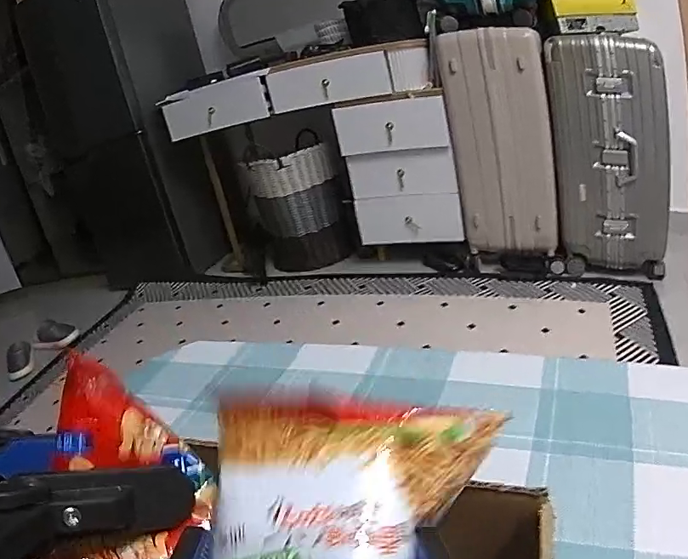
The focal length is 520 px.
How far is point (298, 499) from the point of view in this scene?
0.102m

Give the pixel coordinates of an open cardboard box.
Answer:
[528, 549]

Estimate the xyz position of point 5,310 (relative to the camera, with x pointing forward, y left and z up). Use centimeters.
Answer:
(268.1, 202.4, -7.1)

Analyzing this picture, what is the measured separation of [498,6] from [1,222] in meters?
2.839

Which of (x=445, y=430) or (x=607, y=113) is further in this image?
(x=607, y=113)

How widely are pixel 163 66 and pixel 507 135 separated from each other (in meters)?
1.449

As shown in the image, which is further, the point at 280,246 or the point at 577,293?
the point at 280,246

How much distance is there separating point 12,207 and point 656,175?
3122 mm

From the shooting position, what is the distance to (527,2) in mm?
1426

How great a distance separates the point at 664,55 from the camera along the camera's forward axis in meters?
1.649

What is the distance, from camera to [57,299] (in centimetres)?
258.2

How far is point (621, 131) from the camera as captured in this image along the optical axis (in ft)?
4.591

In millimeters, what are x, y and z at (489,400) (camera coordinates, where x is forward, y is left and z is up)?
(411, -121, -95)

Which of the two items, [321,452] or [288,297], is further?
[288,297]

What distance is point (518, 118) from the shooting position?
1529mm

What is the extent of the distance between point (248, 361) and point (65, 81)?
2140 mm

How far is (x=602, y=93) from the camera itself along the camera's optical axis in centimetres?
137.3

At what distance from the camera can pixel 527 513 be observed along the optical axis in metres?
0.187
